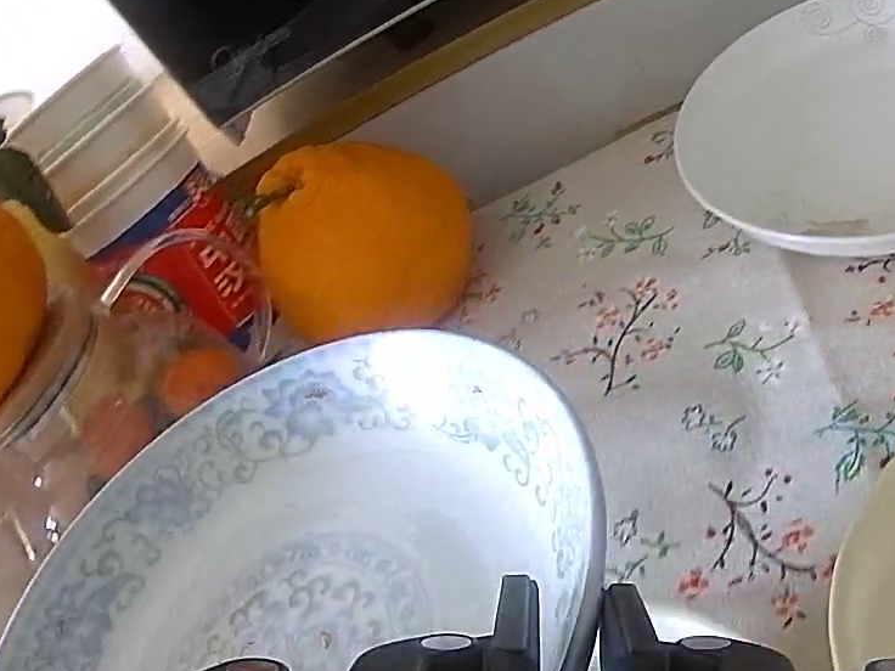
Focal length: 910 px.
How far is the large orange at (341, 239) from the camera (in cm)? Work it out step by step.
Physical size ≈ 9.5 cm
Edge pixels: (258, 253), (470, 219)
Size in pixels = √((470 - 258)² + (253 - 219)²) = 215 px
Depth = focal length × physical size / size in pixels = 910 × 9.5 / 215 = 40.2 cm
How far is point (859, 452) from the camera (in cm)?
27.4
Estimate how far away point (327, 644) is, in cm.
18.1
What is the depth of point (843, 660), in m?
0.197
